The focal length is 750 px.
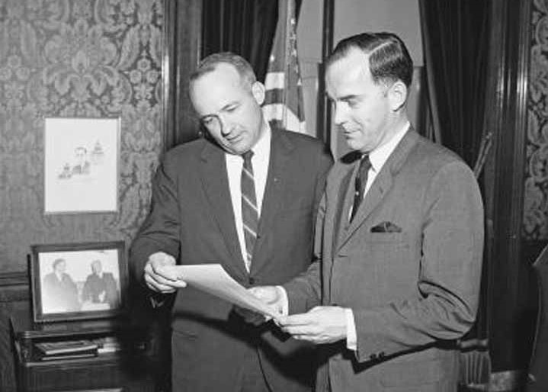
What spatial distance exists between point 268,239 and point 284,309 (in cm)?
41

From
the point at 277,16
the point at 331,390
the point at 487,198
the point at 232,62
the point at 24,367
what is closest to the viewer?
the point at 331,390

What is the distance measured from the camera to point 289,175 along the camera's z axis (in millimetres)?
2680

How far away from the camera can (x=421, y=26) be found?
4.56 metres

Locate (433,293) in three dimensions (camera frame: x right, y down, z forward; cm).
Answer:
(40, 24, 189)

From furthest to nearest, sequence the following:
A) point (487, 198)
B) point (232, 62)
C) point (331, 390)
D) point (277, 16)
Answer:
point (487, 198), point (277, 16), point (232, 62), point (331, 390)

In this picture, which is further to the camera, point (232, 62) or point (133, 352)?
point (133, 352)

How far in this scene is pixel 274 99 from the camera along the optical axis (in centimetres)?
383

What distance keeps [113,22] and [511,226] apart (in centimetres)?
279

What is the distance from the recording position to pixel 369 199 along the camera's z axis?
2004 millimetres

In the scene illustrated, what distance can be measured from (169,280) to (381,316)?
2.26 feet

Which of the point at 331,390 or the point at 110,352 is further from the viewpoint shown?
the point at 110,352

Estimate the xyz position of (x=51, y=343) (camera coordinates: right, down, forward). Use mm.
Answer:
(-1029, 682, 3482)

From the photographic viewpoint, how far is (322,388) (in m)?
2.17

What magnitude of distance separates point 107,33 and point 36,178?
809mm

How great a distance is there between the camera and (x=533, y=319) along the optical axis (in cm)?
500

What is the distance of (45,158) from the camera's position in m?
3.73

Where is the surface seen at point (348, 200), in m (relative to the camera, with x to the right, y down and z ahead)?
(0.21, 0.01, 2.14)

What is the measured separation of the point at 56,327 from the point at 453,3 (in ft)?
9.61

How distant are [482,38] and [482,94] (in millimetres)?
345

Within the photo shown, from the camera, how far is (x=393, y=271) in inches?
76.5

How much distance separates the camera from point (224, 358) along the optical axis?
2604 mm

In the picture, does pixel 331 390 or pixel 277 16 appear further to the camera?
pixel 277 16
